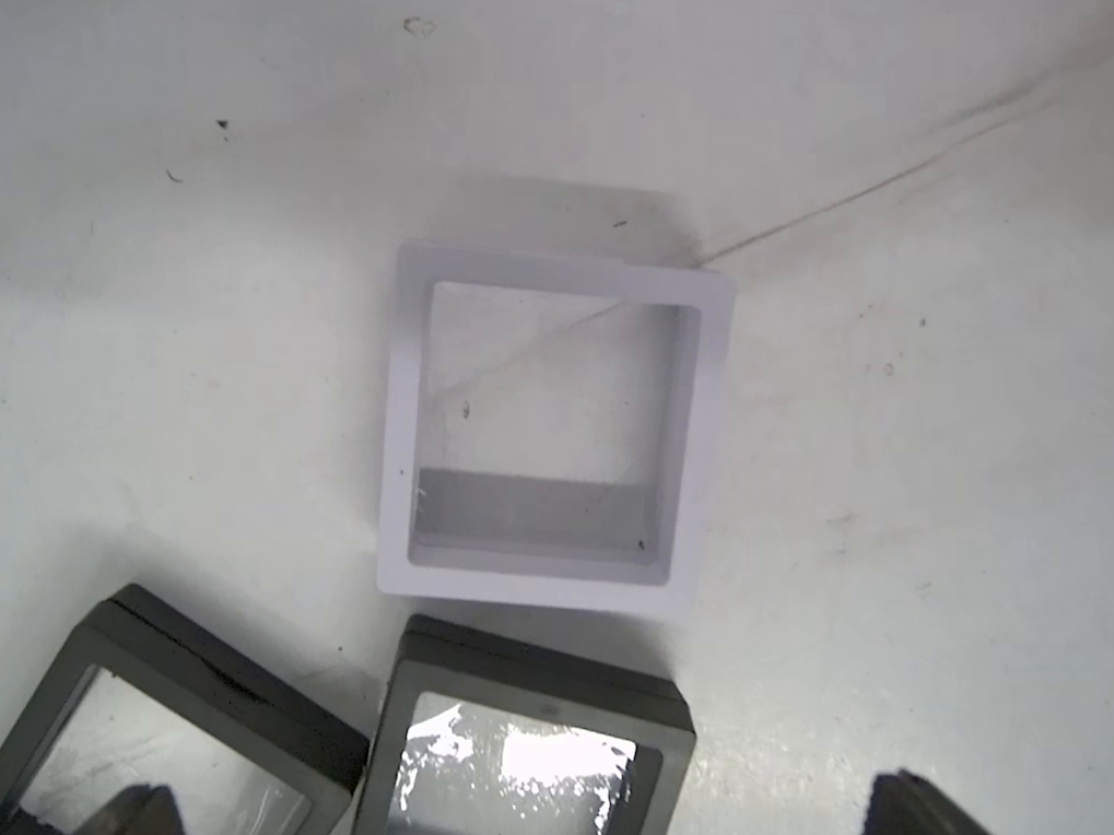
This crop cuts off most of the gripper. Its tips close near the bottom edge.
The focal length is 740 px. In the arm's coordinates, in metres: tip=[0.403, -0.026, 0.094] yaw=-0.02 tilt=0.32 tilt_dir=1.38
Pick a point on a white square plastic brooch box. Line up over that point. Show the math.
White square plastic brooch box: pixel (513, 538)
Where the gripper would land: (482, 593)
Error right in the image ≈ 0.008 m
Error up in the image ≈ 0.007 m
Image right, in the arm's axes = (cos(yaw), sin(yaw)) = (cos(-0.02), sin(-0.02)) = (1.000, -0.020)
Image up, in the arm's axes = (-sin(yaw), cos(yaw)) = (0.020, 1.000)
Move = error right × image right + error up × image up = 0.008 × (1.000, -0.020) + 0.007 × (0.020, 1.000) = (0.008, 0.007) m
New position = tip + move = (0.403, -0.026) + (0.008, 0.007) = (0.411, -0.019) m
Length of the move = √(0.008² + 0.007²) = 0.011 m
Lined up to begin with (within 0.02 m)? 0.011 < 0.02, so yes
